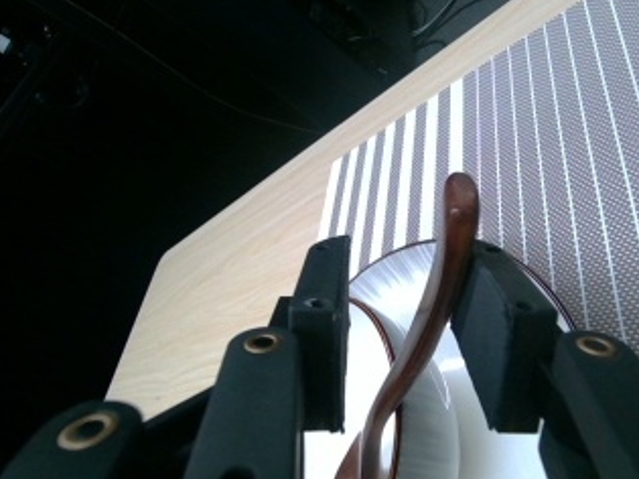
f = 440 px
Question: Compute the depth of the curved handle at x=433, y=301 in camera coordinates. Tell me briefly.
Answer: In camera coordinates, the curved handle at x=433, y=301 has a depth of 9.1 centimeters.

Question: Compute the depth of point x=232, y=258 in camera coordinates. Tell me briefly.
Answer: In camera coordinates, point x=232, y=258 has a depth of 52.7 centimeters.

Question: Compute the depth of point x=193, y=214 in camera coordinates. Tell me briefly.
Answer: In camera coordinates, point x=193, y=214 has a depth of 150.6 centimeters.

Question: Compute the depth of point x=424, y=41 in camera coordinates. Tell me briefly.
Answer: In camera coordinates, point x=424, y=41 has a depth of 170.3 centimeters.

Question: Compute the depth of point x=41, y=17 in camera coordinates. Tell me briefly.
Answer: In camera coordinates, point x=41, y=17 has a depth of 122.6 centimeters.

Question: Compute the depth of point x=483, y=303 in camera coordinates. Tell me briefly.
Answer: In camera coordinates, point x=483, y=303 has a depth of 8.0 centimeters.

